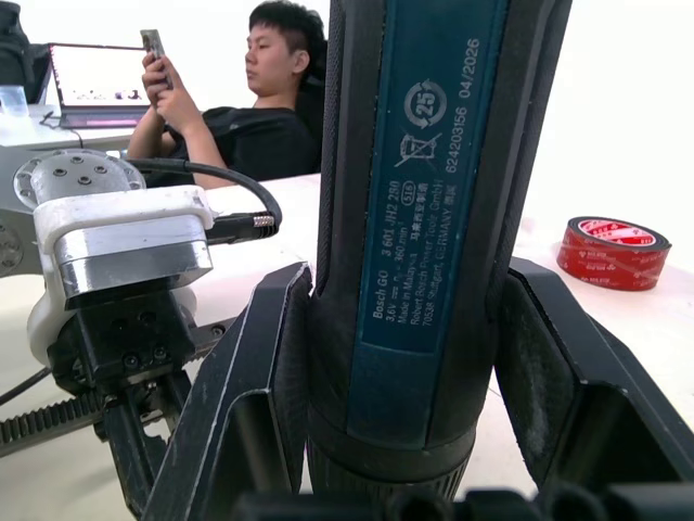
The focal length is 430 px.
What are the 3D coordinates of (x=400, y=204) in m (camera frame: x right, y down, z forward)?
(0.008, -0.008, 0.065)

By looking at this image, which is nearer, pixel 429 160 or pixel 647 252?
pixel 429 160

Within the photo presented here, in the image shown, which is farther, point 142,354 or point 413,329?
point 142,354

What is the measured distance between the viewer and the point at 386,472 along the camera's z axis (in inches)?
3.29

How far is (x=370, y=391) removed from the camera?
0.077 metres

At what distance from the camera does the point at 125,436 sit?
13.5cm

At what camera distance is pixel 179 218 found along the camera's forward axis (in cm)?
12.1

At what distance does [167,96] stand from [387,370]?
99.1 centimetres

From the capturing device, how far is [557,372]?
2.38 inches

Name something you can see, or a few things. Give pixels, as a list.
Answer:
- seated person [264,136]
- open laptop [99,79]

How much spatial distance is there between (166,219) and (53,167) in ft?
0.316

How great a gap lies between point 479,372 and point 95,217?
0.103 meters

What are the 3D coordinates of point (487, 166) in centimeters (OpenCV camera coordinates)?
(2.1, -1.3, 6.3)

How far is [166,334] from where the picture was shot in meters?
0.151

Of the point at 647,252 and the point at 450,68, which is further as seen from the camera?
the point at 647,252

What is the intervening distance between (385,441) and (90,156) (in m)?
0.179

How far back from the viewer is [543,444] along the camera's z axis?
0.064m

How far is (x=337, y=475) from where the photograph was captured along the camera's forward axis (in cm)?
8.8
